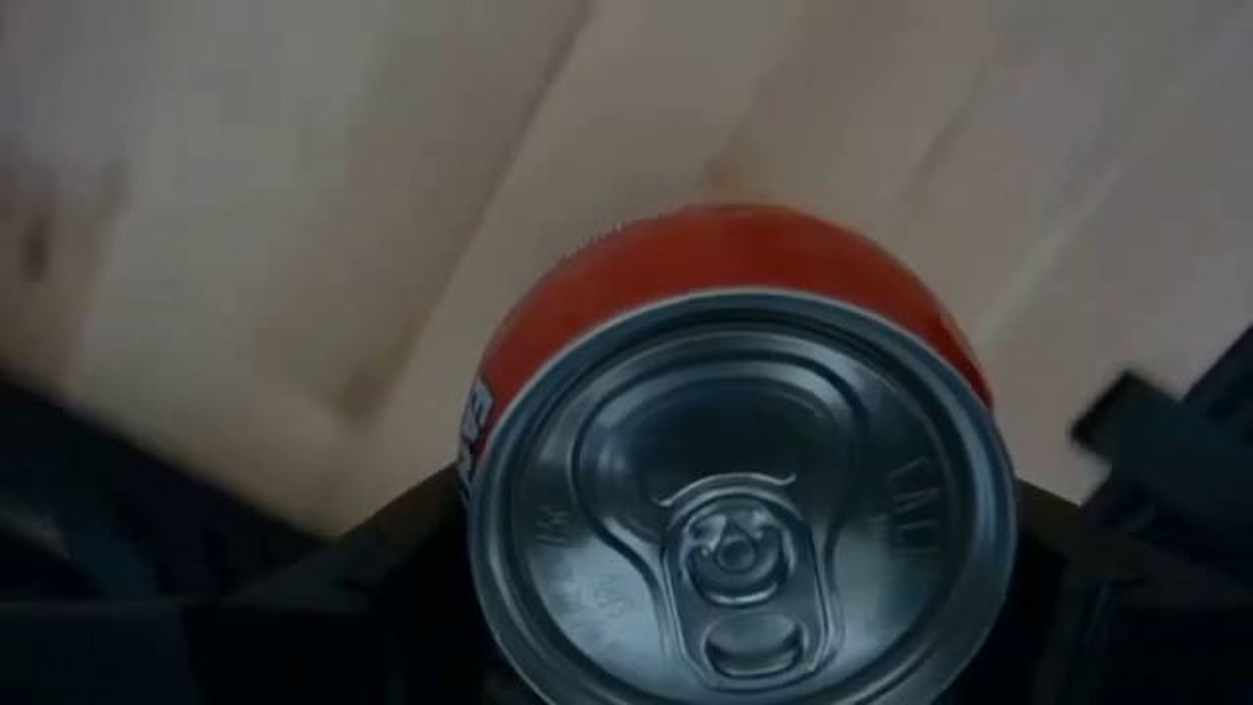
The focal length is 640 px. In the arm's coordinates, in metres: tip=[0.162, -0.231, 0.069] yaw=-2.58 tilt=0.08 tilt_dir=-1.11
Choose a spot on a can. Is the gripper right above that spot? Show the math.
Can: at (737, 476)
Spot straight below the gripper: (690, 469)
Offset right in the picture: about 0.000 m
Offset up in the picture: about 0.020 m
Picture right, in the arm's axes = (cos(yaw), sin(yaw)) = (cos(-2.58), sin(-2.58)) = (-0.846, -0.533)
Picture up, in the arm's axes = (-sin(yaw), cos(yaw)) = (0.533, -0.846)
Move = offset right * picture right + offset up * picture up = 0.000 * (-0.846, -0.533) + 0.020 * (0.533, -0.846) = (0.011, -0.017) m
Goal = tip + move = (0.162, -0.231) + (0.011, -0.017) = (0.173, -0.248) m
Length of the move = sqrt(0.011^2 + (-0.017)^2) = 0.02025 m
Lined up (within 0.02 m)? 0.02025 >= 0.02, so no
